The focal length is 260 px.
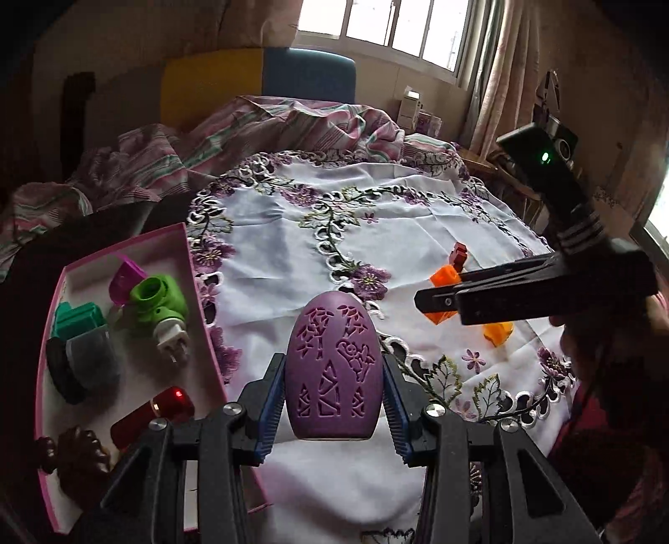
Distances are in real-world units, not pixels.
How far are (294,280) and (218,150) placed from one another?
52.9cm

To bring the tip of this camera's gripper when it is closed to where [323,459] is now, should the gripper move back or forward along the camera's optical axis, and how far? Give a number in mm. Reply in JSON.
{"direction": "forward", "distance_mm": 21}

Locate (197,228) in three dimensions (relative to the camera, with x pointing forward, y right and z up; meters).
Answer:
(0.313, -0.186, 0.088)

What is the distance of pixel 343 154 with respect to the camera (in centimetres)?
54.5

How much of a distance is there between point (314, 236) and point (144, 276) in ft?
0.72

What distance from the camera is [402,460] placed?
0.508 feet

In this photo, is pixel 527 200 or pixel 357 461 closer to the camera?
pixel 357 461

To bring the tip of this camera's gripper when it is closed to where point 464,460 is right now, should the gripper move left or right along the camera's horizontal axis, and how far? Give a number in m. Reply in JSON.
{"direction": "right", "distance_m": 0.036}

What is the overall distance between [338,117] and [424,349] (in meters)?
0.59

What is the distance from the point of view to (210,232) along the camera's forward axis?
12.24 inches

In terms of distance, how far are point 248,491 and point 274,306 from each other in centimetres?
16.6

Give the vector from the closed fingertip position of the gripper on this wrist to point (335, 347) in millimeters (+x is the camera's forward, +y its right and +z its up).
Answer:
(-27, 2, 12)

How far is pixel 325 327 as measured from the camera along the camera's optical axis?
0.358 feet

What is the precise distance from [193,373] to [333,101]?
3.366ft

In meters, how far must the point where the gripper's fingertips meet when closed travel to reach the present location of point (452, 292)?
0.10

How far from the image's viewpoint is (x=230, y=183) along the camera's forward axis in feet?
1.34

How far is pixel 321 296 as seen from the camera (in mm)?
125

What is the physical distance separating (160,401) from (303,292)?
0.17 m

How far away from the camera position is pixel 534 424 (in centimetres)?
17.7

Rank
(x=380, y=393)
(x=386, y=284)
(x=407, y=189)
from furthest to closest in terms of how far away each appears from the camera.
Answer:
(x=407, y=189), (x=386, y=284), (x=380, y=393)

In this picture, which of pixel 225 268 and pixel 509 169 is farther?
pixel 509 169

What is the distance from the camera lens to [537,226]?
159.2 centimetres

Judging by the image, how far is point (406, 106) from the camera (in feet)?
2.94

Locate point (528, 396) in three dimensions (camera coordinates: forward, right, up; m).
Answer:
(0.198, 0.209, -0.111)

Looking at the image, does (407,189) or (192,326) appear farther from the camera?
(407,189)

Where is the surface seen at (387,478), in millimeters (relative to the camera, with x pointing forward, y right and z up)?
(144, 39, -132)

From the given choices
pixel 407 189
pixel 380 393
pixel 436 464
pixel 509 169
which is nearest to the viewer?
pixel 436 464
